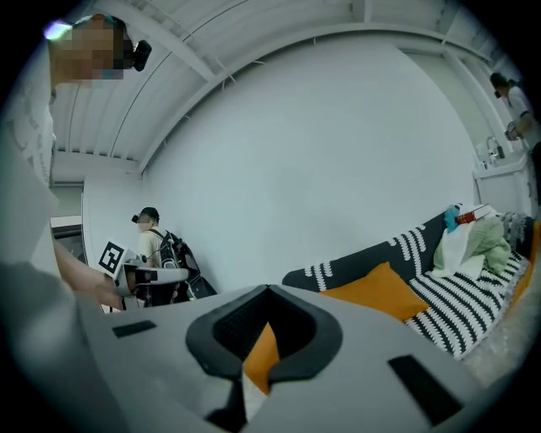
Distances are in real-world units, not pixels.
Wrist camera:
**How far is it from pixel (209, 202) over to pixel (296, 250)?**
33.7 inches

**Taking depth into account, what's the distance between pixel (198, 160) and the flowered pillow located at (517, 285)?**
I don't see the flowered pillow anywhere in the frame.

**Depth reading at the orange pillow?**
17.3 inches

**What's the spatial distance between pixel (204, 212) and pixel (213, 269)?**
21.3 inches

